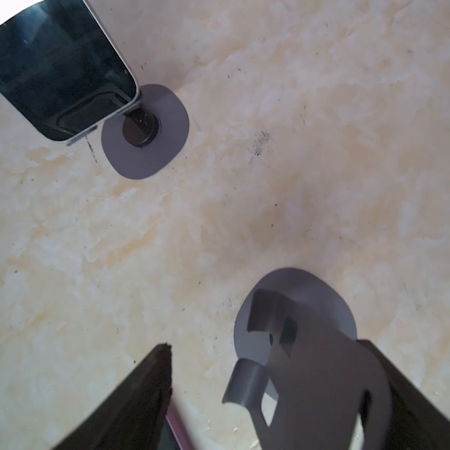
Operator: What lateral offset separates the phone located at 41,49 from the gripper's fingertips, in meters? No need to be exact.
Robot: left: 0.13
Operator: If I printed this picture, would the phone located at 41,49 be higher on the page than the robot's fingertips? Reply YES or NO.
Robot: YES
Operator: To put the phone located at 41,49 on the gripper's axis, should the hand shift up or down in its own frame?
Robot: up
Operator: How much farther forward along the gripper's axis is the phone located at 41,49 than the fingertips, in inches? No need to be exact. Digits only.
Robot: 4
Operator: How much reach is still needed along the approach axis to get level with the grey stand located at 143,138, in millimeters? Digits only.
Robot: 169
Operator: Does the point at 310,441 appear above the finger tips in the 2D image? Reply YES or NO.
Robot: NO
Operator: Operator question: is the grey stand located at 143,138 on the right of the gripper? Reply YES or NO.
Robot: NO
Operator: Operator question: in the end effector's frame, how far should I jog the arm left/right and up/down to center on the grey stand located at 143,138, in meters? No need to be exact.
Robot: left: 0.11, up: 0.05
